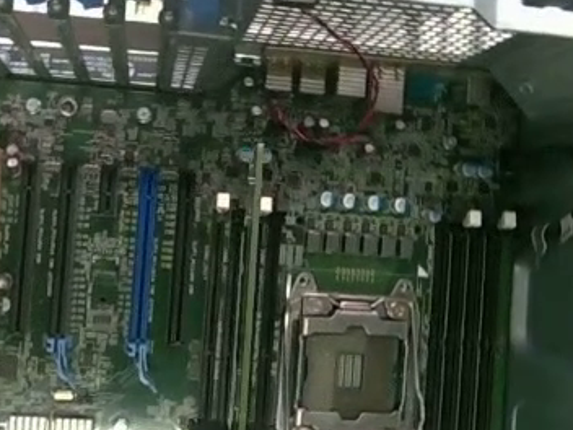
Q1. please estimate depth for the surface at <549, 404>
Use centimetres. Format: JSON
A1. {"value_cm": 34.8}

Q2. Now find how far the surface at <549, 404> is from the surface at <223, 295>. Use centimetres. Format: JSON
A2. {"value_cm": 17.6}

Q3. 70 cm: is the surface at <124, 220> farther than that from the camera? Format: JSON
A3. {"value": false}

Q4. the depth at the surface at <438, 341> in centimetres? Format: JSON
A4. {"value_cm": 37.0}

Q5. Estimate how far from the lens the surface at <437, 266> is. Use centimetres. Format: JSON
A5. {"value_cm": 37.0}

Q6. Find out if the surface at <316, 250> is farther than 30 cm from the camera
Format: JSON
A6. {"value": true}

